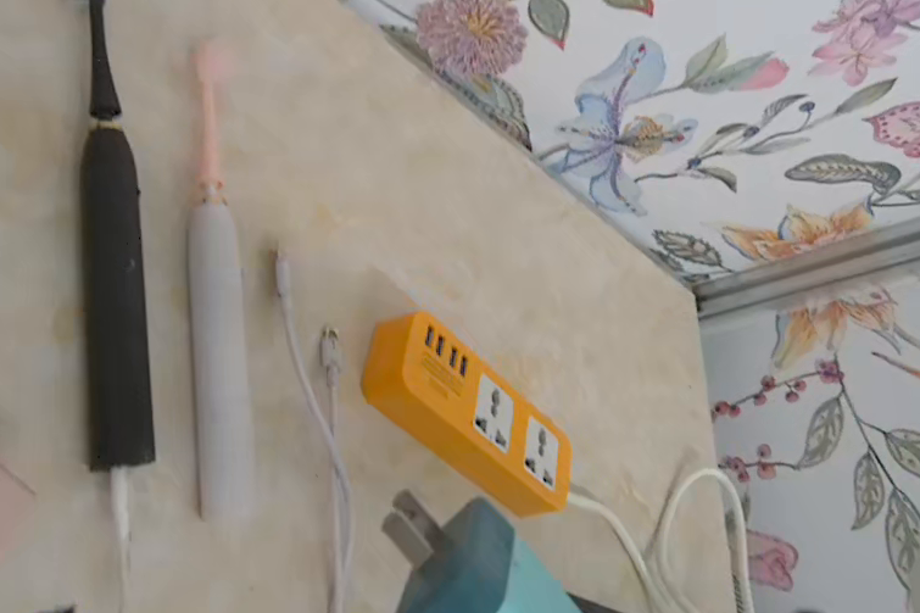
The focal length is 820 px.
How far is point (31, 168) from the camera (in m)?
0.343
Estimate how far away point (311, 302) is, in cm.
44.3
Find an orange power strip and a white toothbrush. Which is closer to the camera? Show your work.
Orange power strip: pixel (463, 408), depth ≈ 46.4 cm
White toothbrush: pixel (219, 363), depth ≈ 36.3 cm
Compare the depths: 36.3 < 46.4
Closer to the camera: white toothbrush
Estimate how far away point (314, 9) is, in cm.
52.3
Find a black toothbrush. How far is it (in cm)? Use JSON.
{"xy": [117, 273], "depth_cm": 33.5}
